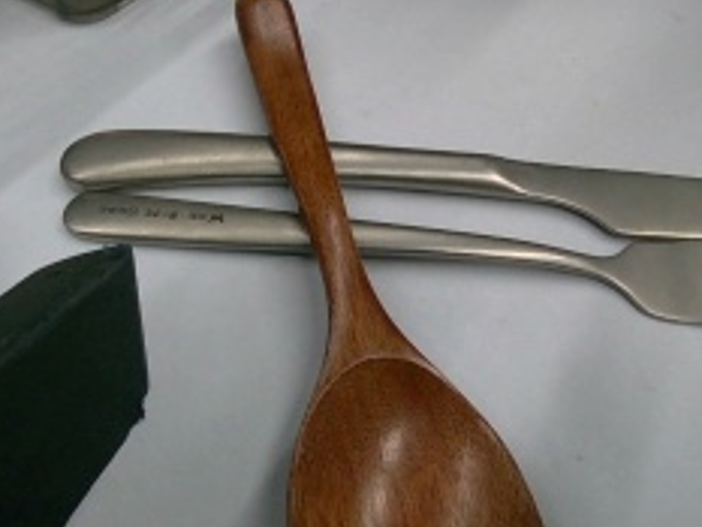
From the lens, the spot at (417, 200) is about 6.5 inches away.
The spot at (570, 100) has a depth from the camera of 7.4 inches.
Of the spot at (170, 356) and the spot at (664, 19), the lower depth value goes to the spot at (170, 356).
